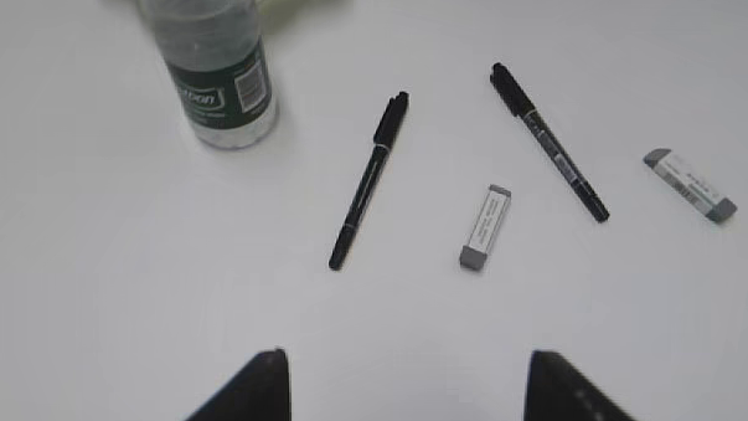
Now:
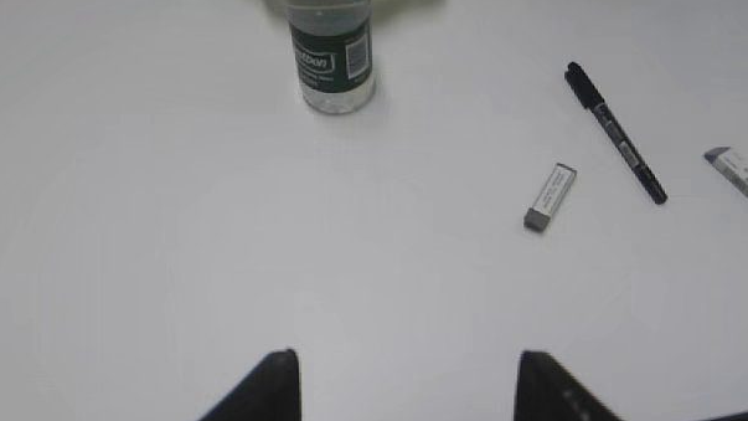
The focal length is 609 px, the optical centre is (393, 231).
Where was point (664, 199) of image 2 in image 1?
[605, 216]
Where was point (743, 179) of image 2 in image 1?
[686, 185]
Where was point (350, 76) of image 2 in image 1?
[245, 109]
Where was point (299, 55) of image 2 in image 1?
[180, 91]
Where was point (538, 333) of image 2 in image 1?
[487, 391]
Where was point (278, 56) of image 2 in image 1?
[160, 80]
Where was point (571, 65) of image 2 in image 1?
[496, 66]
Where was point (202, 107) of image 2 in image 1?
[74, 153]
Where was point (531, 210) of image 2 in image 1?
[466, 248]
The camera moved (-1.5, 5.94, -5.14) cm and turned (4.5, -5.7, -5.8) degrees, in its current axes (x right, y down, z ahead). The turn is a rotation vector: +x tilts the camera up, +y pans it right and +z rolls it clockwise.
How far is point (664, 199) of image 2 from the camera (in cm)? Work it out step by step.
In image 1: (605, 216)
Lens distortion: small
Corrected for the turn = (605, 216) rotated by (-4.5, 5.7, 5.8) degrees = (674, 290)
Shift in y = 290 - 199 = 91 px
Pixels from centre = 290 - 231 = 59 px
Depth = (focal length * move down - pixels from centre * move ahead) / shift = (609 * 5.94 - 59 * (-5.14)) / 91 = (3617.46 - (-303.26)) / 91 = 3920.72 / 91 = 43.1 cm
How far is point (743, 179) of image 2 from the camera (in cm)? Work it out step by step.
In image 1: (686, 185)
Lens distortion: small
Corrected for the turn = (686, 185) rotated by (-4.5, 5.7, 5.8) degrees = (765, 266)
Shift in y = 266 - 179 = 87 px
Pixels from centre = 266 - 231 = 35 px
Depth = (focal length * move down - pixels from centre * move ahead) / shift = (609 * 5.94 - 35 * (-5.14)) / 87 = (3617.46 - (-179.9)) / 87 = 3797.36 / 87 = 43.6 cm
